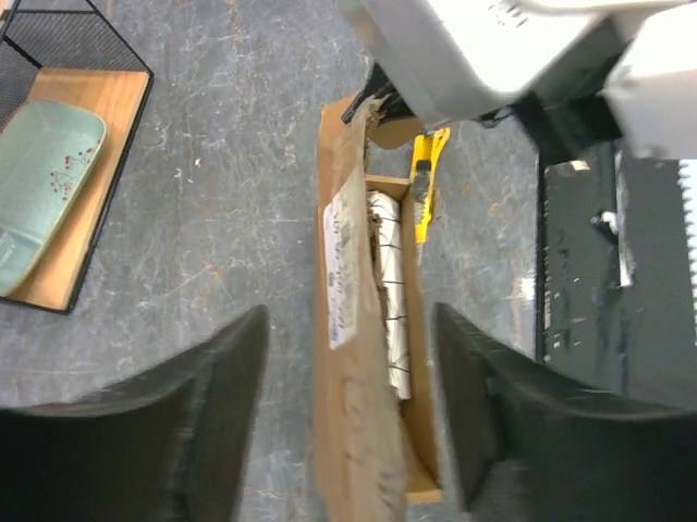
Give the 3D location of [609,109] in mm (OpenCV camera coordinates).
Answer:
(40, -24, 67)

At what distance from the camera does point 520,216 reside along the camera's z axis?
1.277ft

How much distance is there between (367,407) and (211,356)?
0.262ft

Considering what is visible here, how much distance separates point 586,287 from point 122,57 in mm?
580

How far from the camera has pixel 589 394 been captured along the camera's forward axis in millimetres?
82

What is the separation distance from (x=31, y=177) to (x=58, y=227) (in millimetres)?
86

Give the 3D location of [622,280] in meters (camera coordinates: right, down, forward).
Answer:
(0.225, 0.015, 0.356)

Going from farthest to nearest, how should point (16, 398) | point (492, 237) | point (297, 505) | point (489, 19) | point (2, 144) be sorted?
point (2, 144) > point (16, 398) > point (492, 237) > point (297, 505) > point (489, 19)

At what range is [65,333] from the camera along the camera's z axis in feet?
1.41

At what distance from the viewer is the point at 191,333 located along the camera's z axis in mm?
409

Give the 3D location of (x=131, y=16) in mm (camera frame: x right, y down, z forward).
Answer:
(-291, -320, 550)

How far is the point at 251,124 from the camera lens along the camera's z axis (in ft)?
1.54

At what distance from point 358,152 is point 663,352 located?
30.7cm

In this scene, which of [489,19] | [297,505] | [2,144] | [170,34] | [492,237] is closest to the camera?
[489,19]

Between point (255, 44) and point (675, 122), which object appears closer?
point (675, 122)

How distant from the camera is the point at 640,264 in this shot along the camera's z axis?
0.36 m

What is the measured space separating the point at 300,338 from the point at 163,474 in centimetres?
31.4

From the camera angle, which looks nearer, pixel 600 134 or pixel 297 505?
pixel 600 134

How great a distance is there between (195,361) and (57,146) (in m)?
0.50

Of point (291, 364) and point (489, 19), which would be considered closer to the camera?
point (489, 19)

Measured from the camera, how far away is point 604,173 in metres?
0.39

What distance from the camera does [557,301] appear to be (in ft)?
1.19

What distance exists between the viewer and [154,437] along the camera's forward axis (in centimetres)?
7.4
